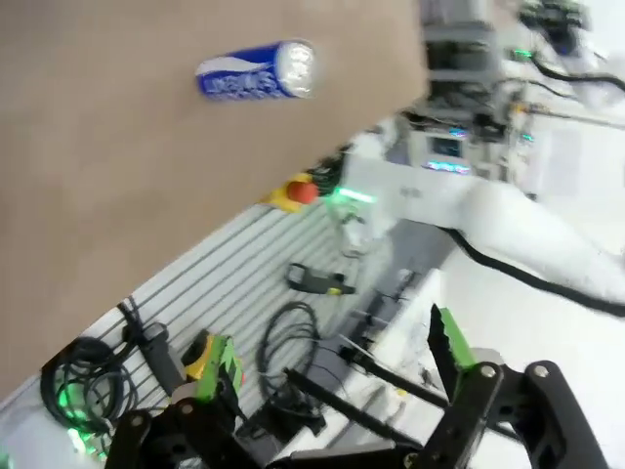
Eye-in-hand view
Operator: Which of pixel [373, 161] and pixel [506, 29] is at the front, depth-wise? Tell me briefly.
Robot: It looks like pixel [373, 161] is nearer.
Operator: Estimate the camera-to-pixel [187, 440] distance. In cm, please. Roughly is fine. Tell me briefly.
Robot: Somewhere near 9 cm.
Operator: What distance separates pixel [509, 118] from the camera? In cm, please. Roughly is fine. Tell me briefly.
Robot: That's 199 cm.
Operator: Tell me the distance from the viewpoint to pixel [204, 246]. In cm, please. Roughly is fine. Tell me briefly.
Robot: Looks like 56 cm.
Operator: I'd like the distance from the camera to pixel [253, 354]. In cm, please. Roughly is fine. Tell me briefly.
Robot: 70 cm, roughly.
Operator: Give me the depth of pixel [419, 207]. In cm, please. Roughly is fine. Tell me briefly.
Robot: 66 cm or so.
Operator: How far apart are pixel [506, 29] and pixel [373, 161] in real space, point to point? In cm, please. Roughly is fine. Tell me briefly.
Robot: Around 193 cm, point to point.
